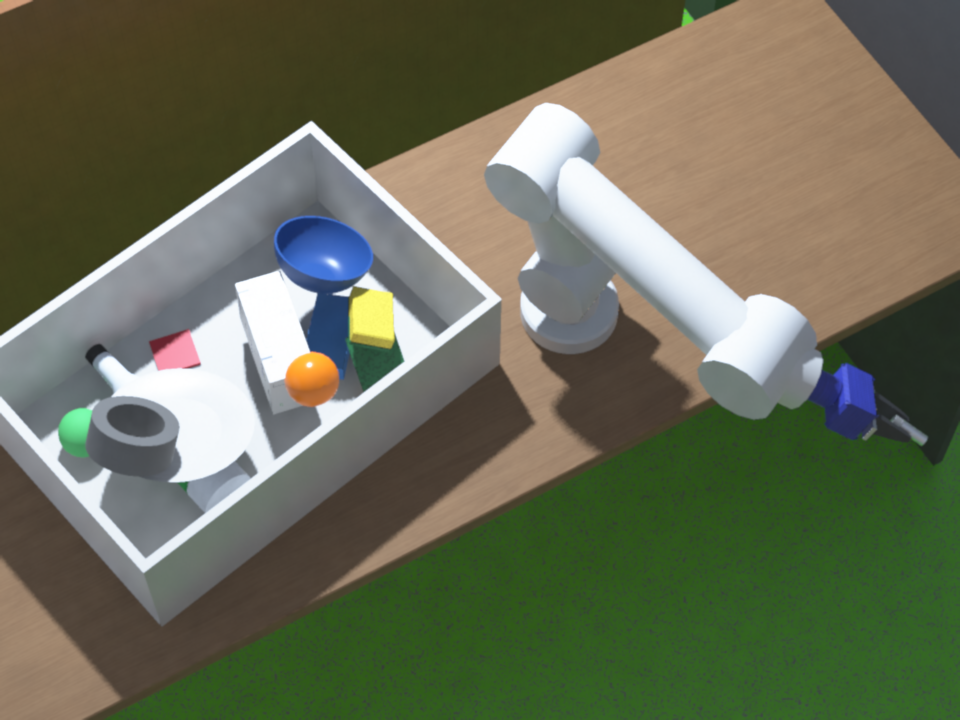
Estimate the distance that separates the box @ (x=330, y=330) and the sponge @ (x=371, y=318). ~0.4 feet
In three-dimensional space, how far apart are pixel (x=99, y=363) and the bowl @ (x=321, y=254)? ~1.1 feet
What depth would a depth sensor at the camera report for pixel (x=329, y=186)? ~9.5 feet
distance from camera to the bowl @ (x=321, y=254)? ~9.2 feet
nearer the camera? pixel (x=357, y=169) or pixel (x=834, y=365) Pixel (x=357, y=169)
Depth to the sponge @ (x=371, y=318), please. ~8.9 feet
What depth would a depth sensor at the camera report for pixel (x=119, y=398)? ~8.6 feet
